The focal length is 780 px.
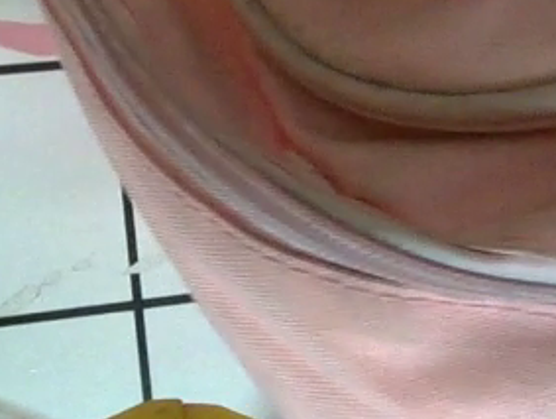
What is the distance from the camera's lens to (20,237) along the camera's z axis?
301mm

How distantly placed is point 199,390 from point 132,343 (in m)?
0.034

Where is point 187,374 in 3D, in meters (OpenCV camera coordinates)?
(-0.038, 0.068, 0.324)

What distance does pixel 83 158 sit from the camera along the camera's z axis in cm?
30.6

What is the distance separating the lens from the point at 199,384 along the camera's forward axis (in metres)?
0.325

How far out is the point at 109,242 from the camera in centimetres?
31.1

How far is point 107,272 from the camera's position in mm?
312

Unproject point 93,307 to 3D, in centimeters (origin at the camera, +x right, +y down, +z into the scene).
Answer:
(-7.5, 4.0, 31.1)

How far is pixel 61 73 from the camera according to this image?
0.303 meters

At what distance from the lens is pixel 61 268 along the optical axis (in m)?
0.306

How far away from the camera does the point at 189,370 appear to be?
1.062 feet

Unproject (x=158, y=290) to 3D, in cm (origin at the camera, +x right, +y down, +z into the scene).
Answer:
(-4.9, 3.3, 31.8)

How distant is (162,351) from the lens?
1.050 ft
